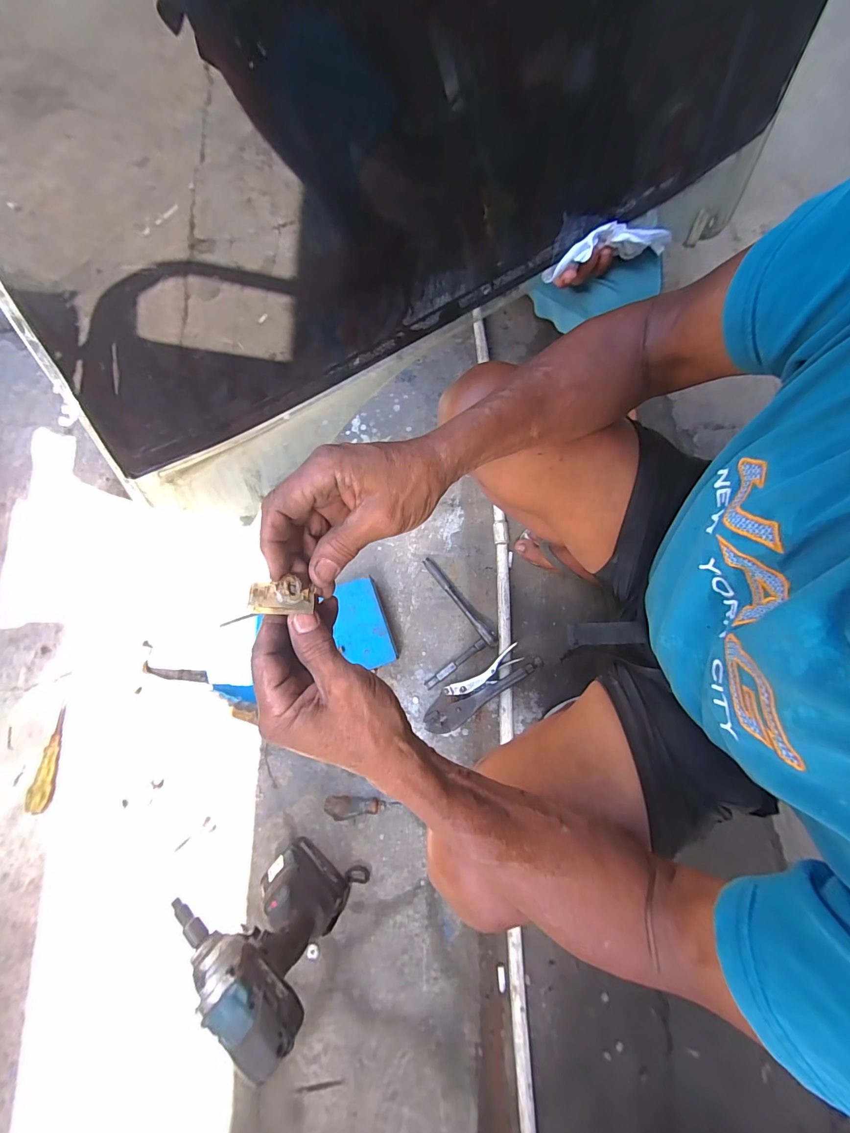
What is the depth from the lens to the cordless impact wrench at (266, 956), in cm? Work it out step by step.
Edge pixels: (357, 863), (255, 1085)
Actual size across the view ≈ 31.2 cm
Apparent size = √((357 − 255)² + (1085 − 863)²) = 244 px
Focal length ≈ 390 px
Depth = focal length × actual size ÷ apparent size = 390 × 31.2 ÷ 244 = 49.9 cm
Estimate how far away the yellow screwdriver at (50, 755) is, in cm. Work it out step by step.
Edge pixels: (65, 708), (24, 810)
Actual size across the view ≈ 19.0 cm
Apparent size = √((65 − 24)² + (810 − 708)²) = 110 px
Depth = focal length × actual size ÷ apparent size = 390 × 19.0 ÷ 110 = 67.4 cm
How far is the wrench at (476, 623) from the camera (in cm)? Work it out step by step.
Edge pixels: (429, 557), (431, 689)
Actual size across the view ≈ 23.6 cm
Apparent size = √((431 − 429)² + (689 − 557)²) = 132 px
Depth = focal length × actual size ÷ apparent size = 390 × 23.6 ÷ 132 = 69.7 cm
